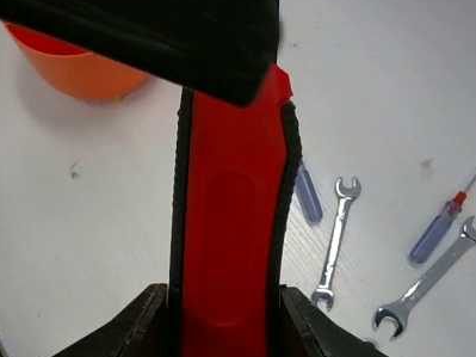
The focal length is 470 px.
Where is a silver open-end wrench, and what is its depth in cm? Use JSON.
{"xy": [397, 312], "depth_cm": 42.5}
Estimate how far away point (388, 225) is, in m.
0.450
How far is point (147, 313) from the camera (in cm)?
11.5
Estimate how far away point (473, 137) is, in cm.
47.2
